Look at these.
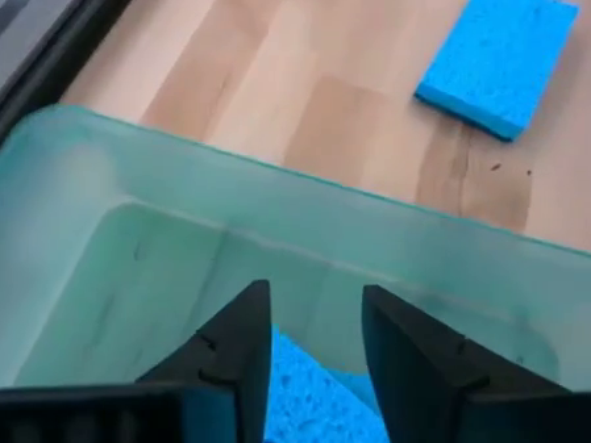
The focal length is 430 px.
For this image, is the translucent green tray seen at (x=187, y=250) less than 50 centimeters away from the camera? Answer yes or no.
yes
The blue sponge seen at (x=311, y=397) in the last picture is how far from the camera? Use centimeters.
approximately 17.8 centimeters
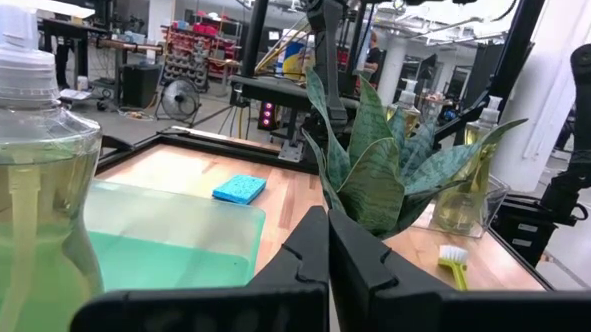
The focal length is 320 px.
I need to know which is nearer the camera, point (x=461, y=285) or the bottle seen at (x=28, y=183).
the bottle seen at (x=28, y=183)
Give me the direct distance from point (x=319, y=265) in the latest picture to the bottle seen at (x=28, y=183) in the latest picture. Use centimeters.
approximately 15.4 centimeters
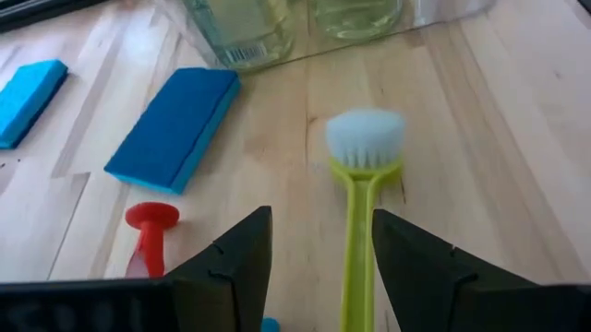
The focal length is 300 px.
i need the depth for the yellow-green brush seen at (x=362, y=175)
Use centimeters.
approximately 14.1 centimeters
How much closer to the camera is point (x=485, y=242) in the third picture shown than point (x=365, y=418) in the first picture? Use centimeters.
4.0 centimeters
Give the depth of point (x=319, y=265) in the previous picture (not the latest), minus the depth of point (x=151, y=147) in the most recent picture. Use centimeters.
-14.2 centimeters
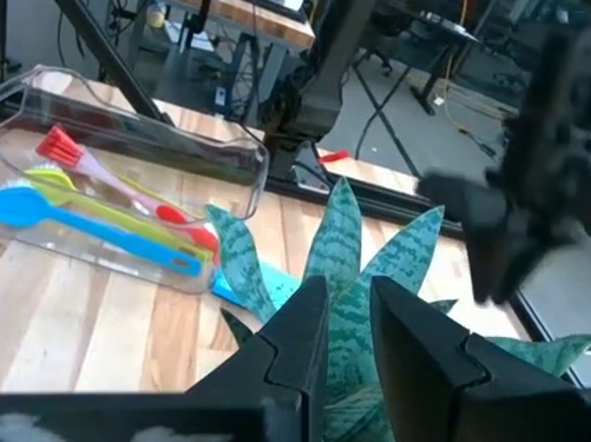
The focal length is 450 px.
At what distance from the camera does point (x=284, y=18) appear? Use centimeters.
approximately 152.7 centimeters
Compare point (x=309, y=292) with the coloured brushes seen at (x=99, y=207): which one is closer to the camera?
point (x=309, y=292)
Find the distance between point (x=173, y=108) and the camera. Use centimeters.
approximately 73.1 centimeters
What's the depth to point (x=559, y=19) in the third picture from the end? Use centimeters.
approximately 271.6 centimeters
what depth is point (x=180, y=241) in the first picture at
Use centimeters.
approximately 21.0 centimeters
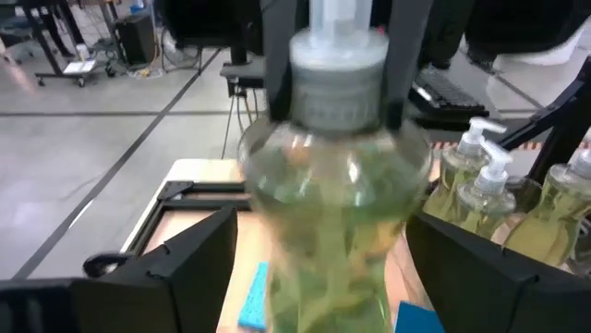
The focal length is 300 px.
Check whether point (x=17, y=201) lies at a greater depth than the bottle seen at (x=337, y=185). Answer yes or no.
yes
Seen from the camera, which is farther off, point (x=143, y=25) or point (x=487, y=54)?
point (x=143, y=25)
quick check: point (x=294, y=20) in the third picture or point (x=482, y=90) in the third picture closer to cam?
point (x=482, y=90) in the third picture
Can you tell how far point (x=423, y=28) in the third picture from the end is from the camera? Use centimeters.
approximately 21.7 centimeters
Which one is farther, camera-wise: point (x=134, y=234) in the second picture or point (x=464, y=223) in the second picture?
point (x=464, y=223) in the second picture
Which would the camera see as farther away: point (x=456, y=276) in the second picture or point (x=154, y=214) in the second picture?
point (x=456, y=276) in the second picture
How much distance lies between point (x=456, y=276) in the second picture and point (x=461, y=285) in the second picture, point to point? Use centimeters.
approximately 1.6 centimeters
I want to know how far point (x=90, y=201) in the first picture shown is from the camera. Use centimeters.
approximately 21.7 centimeters
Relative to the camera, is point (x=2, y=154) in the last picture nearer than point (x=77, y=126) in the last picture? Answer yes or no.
yes
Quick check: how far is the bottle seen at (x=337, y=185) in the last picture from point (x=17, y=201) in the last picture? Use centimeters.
approximately 247.6 centimeters
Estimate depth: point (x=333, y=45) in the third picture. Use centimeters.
approximately 22.9 centimeters
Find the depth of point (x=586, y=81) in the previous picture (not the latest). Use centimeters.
approximately 27.9 centimeters
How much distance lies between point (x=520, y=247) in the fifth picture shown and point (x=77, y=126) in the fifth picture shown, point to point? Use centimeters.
approximately 316.4 centimeters
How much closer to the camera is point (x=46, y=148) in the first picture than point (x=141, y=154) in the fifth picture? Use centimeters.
201.5 centimeters
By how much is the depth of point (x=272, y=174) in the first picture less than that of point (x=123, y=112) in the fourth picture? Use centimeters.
35.5 centimeters
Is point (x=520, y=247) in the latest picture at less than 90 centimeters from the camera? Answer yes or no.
yes
